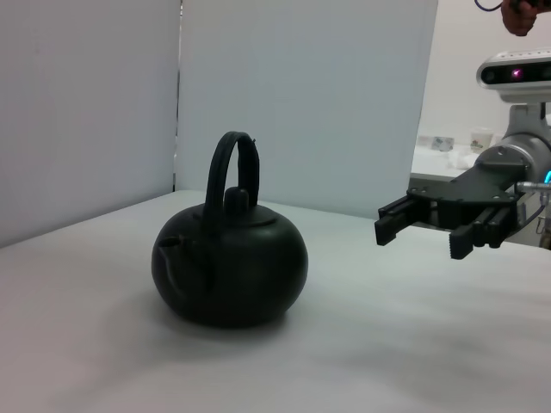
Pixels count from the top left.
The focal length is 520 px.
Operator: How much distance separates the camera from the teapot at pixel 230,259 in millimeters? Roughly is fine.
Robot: 394mm.
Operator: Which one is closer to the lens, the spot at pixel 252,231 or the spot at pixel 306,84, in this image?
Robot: The spot at pixel 252,231.
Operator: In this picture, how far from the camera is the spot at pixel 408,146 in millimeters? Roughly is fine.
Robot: 807mm.
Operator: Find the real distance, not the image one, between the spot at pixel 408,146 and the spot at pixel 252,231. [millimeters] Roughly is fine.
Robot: 469mm.
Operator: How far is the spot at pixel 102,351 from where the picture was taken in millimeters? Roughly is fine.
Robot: 379mm.
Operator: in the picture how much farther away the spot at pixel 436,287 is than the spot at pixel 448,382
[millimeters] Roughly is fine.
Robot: 180mm.
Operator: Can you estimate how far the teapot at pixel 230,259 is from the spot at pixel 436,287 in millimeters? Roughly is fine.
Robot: 264mm.
